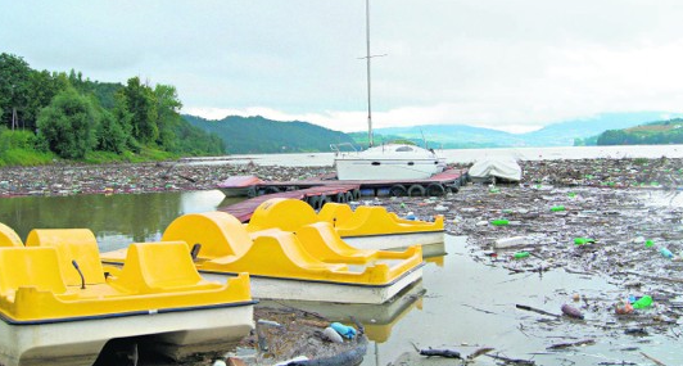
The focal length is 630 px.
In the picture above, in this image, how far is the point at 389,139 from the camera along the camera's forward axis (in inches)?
1257

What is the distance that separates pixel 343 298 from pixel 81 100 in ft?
220

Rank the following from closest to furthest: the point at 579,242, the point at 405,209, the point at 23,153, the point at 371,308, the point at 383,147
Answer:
the point at 371,308
the point at 579,242
the point at 405,209
the point at 383,147
the point at 23,153

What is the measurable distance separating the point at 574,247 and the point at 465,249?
1.96 metres

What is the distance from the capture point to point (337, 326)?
615 cm

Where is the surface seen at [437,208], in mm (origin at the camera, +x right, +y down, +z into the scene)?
(2862, 768, 18779)

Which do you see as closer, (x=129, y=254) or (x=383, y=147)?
(x=129, y=254)

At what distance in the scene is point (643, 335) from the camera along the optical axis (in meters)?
6.08

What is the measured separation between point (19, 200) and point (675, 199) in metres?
23.5

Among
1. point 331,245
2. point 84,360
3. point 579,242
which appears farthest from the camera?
point 579,242

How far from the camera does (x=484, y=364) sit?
17.8 feet

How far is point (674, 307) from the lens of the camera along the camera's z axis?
698 cm

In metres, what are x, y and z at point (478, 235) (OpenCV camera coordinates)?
(2.90, 1.12, 13.31)

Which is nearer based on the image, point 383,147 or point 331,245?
point 331,245

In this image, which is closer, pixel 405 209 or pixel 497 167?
pixel 405 209

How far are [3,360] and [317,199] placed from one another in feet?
50.7

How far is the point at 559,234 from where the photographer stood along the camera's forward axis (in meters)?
13.1

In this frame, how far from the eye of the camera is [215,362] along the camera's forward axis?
5.24 metres

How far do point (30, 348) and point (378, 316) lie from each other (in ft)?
12.2

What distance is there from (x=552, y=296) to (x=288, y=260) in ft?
11.0

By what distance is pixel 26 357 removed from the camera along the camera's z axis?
471 centimetres

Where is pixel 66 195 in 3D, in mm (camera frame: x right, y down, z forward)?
(-11539, 540, 26835)

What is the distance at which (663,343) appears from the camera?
19.1 ft
